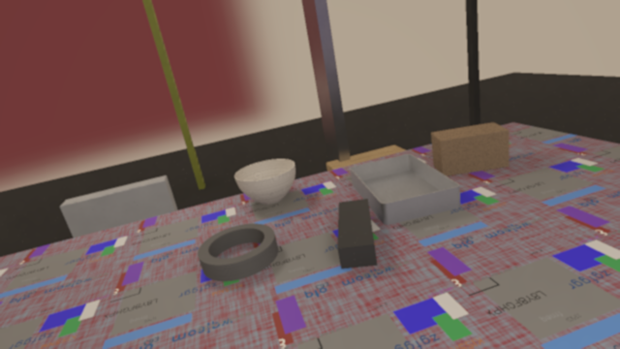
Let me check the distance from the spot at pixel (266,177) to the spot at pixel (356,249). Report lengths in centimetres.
33

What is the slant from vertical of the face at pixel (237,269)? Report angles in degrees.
0

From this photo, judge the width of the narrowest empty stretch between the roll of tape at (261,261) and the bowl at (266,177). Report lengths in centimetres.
9

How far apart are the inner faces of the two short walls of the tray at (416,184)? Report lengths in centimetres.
17

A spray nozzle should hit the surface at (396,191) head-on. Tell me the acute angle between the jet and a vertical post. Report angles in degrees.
0

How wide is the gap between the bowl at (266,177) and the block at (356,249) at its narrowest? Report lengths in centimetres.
12

